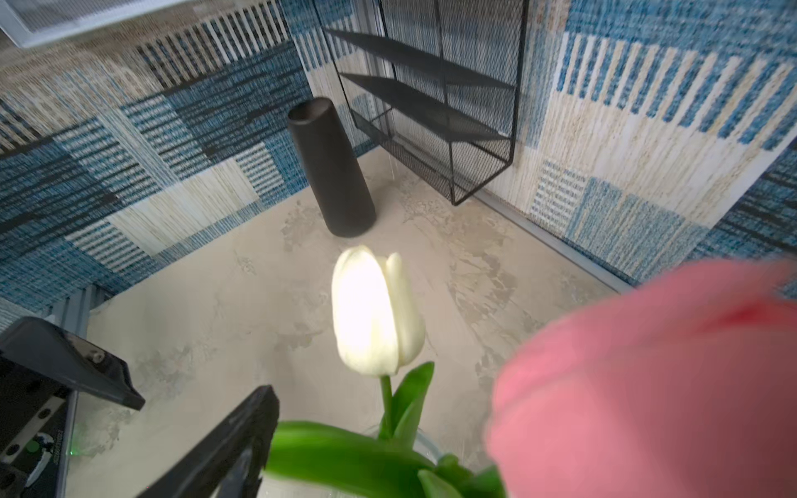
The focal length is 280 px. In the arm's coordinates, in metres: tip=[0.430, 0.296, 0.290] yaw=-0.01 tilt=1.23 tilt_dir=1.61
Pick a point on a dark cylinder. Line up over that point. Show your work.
Dark cylinder: at (322, 144)
Going straight down, the gripper lands at: (432, 488)
Offset right in the image ≈ -0.110 m
Offset up in the image ≈ 0.348 m
Image right, in the arm's axes = (cos(yaw), sin(yaw)) = (cos(-0.01), sin(-0.01)) = (1.000, -0.010)
Image up, in the arm's axes = (-sin(yaw), cos(yaw)) = (0.010, 1.000)
Move = offset right * image right + offset up * image up = -0.110 * (1.000, -0.010) + 0.348 * (0.010, 1.000) = (-0.107, 0.349) m
Target = tip + move = (0.430, 0.296) + (-0.107, 0.349) = (0.323, 0.645) m
Length of the move = sqrt((-0.107)^2 + 0.349^2) = 0.365 m
Already lined up (within 0.02 m)? 0.365 >= 0.02, so no
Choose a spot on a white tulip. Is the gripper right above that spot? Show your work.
White tulip: at (380, 329)
Going straight down, the gripper lands at: (432, 488)
Offset right in the image ≈ -0.001 m
Offset up in the image ≈ 0.017 m
Image right, in the arm's axes = (cos(yaw), sin(yaw)) = (cos(-0.01), sin(-0.01)) = (1.000, -0.010)
Image up, in the arm's axes = (-sin(yaw), cos(yaw)) = (0.010, 1.000)
Move = offset right * image right + offset up * image up = -0.001 * (1.000, -0.010) + 0.017 * (0.010, 1.000) = (-0.001, 0.017) m
Target = tip + move = (0.430, 0.296) + (-0.001, 0.017) = (0.429, 0.313) m
Length of the move = sqrt((-0.001)^2 + 0.017^2) = 0.017 m
Lined up (within 0.02 m)? 0.017 < 0.02, so yes
